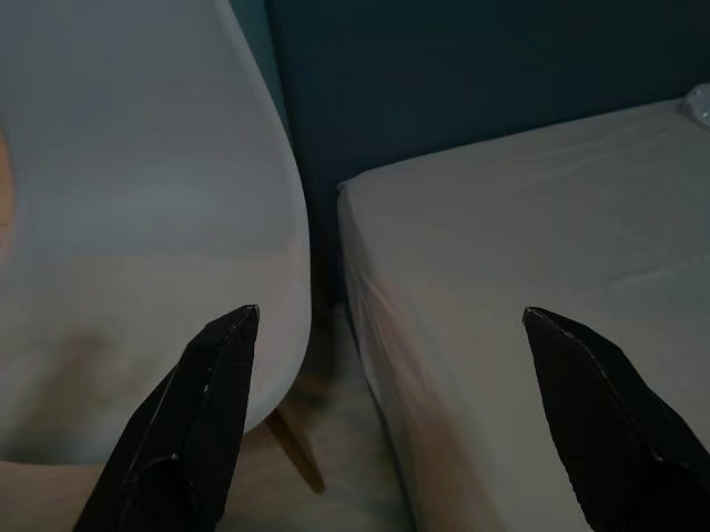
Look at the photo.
The distance between the lens and point (293, 336) is fifty-three centimetres.
The front-to-back separation from point (637, 447) back to point (290, 474) is seventy-nine centimetres.
The depth of point (594, 59) is eighty centimetres.
The 3D distance between point (616, 134) and point (637, 447) comes to ninety-one centimetres.
The estimated distance from point (290, 474) to point (425, 98) is seventy-four centimetres.
The actual distance between point (594, 59) and point (235, 412) is close to ninety-three centimetres.
